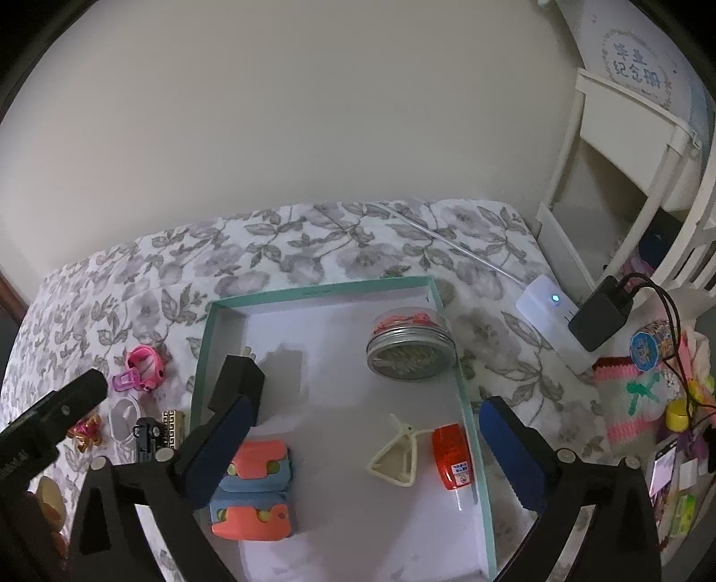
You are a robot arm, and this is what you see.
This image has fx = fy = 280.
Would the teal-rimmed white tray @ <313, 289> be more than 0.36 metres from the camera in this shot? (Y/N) N
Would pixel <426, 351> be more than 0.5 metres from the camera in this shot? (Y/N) N
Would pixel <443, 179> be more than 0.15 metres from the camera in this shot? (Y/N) Y
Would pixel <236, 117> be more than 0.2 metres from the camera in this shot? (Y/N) Y
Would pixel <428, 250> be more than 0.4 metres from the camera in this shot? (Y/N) N
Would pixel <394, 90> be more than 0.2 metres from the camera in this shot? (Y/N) Y
